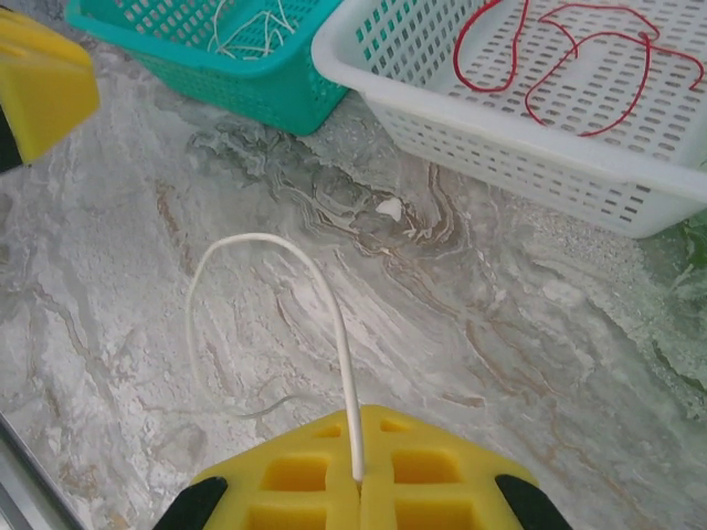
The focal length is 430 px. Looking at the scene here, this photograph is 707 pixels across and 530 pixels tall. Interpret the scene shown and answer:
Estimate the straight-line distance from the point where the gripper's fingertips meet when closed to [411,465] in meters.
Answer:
0.023

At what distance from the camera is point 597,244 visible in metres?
0.278

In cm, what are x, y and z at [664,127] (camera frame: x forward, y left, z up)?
(29.8, -21.6, 9.6)

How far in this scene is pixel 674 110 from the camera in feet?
0.991

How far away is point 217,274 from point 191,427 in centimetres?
11.4

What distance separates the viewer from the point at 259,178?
0.374 meters

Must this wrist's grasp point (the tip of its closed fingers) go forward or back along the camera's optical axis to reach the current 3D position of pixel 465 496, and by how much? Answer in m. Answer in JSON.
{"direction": "back", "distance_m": 0.035}

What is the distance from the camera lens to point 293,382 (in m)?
0.282

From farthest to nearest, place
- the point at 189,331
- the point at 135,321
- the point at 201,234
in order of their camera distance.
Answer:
1. the point at 201,234
2. the point at 135,321
3. the point at 189,331

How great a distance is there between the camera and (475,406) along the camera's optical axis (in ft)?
0.821

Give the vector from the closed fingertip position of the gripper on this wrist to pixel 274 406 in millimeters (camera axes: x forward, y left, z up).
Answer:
(184, 53, -56)

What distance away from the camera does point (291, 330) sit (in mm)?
300

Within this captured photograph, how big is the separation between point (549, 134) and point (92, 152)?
443 mm

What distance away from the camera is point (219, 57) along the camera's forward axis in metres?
0.288

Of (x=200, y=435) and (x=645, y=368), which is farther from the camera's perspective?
(x=200, y=435)

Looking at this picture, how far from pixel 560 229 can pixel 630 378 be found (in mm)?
102

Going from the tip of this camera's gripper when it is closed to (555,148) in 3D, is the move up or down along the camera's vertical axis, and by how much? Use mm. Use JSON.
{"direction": "up", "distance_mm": 88}

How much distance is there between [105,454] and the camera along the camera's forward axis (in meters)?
0.289

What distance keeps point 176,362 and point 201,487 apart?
0.272 m

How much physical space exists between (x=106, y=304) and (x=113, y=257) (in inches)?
1.76

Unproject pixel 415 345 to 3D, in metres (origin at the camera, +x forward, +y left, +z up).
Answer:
(0.275, -0.039, -0.051)

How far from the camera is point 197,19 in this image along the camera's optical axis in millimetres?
460

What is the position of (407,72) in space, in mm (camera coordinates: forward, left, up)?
(334, -40, 150)

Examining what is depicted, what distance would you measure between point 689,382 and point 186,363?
0.311 m

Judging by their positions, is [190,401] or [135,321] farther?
[135,321]

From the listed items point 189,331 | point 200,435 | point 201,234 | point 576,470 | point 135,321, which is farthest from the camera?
point 201,234

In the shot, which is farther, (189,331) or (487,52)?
(487,52)
